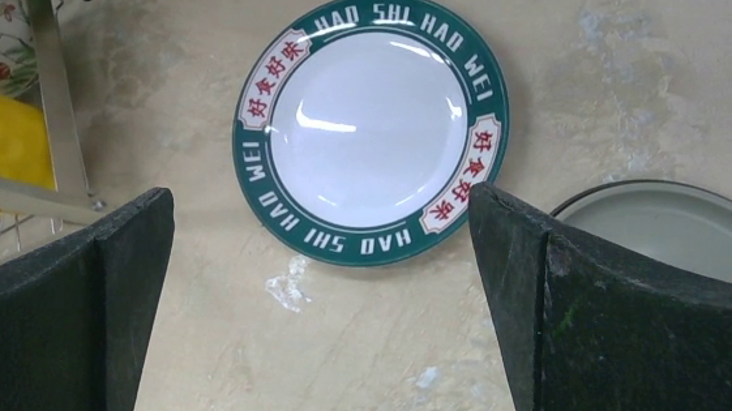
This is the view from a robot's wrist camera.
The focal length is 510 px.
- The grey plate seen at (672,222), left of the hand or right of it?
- Right.
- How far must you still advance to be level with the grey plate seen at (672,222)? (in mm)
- 59 millimeters.
